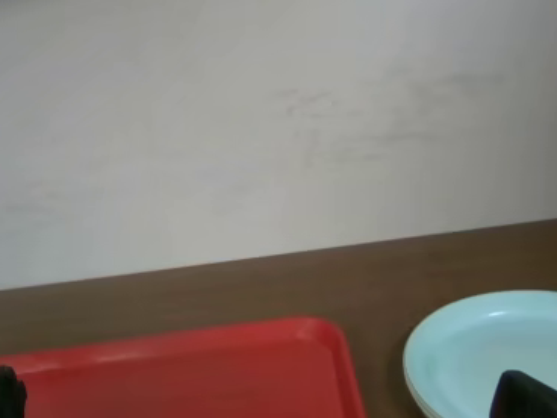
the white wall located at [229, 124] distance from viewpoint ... 59 cm.
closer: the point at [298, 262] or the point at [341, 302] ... The point at [341, 302].
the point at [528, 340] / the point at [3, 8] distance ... 64 cm.
